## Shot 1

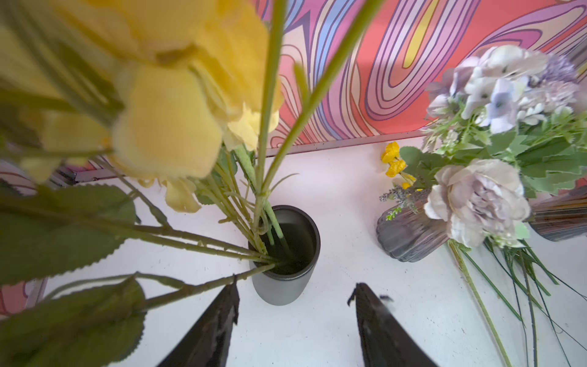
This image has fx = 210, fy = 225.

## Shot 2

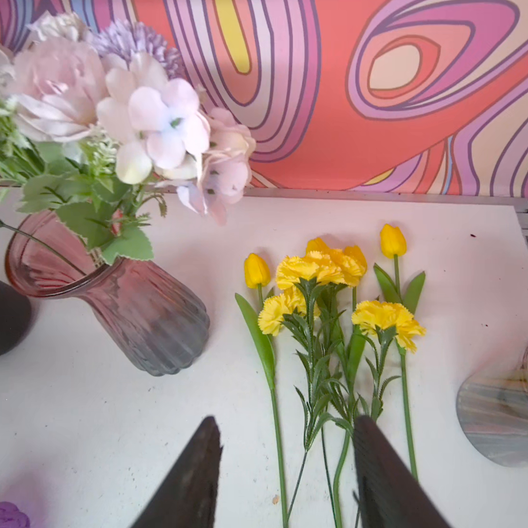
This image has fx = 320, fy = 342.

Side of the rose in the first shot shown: right.
